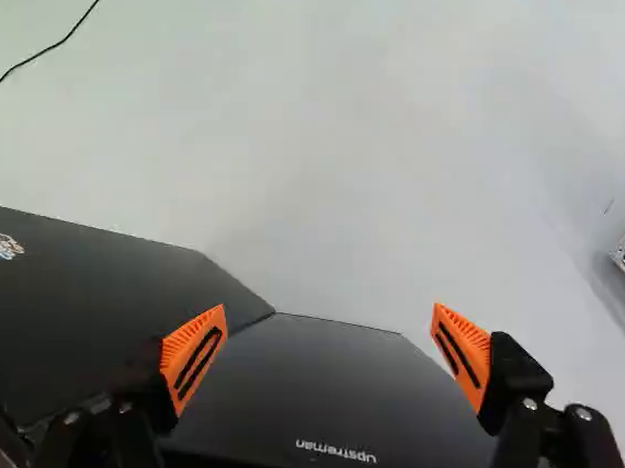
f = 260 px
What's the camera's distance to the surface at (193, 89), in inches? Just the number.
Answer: 47.8
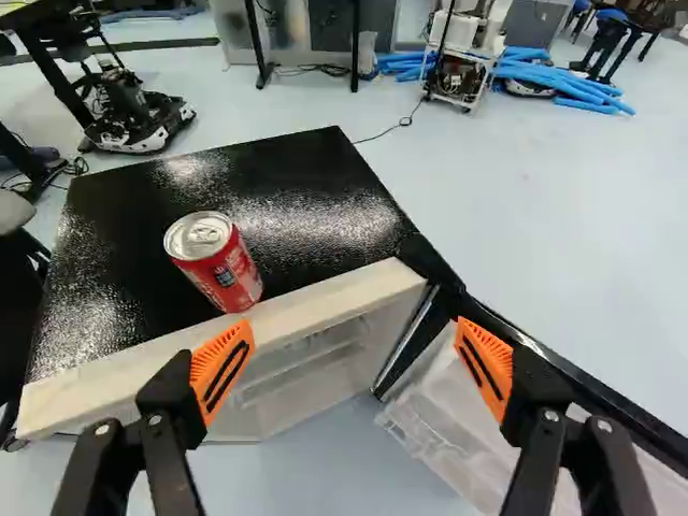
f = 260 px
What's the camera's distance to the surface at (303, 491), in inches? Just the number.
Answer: 31.6
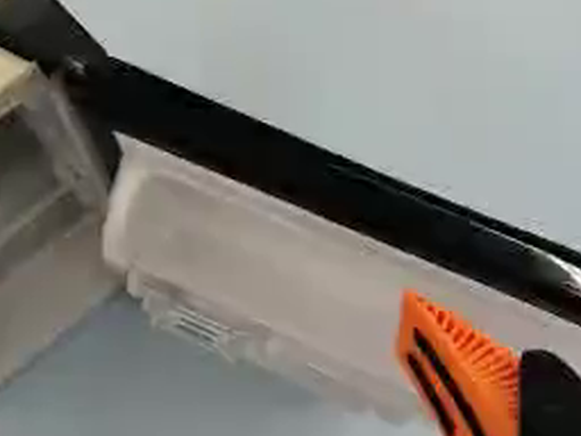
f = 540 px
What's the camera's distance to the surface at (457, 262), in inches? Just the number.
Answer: 13.0
